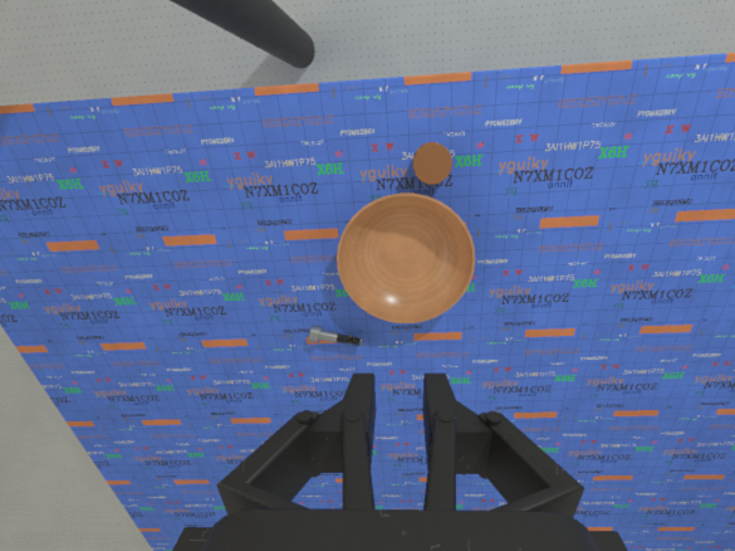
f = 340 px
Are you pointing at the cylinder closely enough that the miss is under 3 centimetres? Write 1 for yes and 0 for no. 0
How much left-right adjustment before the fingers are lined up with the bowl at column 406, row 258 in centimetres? It comes to 1.0 centimetres right.
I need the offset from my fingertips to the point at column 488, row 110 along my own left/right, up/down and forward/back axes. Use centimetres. 9.6 centimetres right, 10.9 centimetres up and 32.4 centimetres forward to reach the point at column 488, row 110.
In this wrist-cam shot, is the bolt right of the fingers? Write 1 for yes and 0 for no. 0
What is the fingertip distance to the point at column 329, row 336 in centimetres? The point at column 329, row 336 is 36.8 centimetres away.
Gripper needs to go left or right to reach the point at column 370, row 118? The point at column 370, row 118? left.
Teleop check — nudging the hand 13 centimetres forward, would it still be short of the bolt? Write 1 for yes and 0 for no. 1
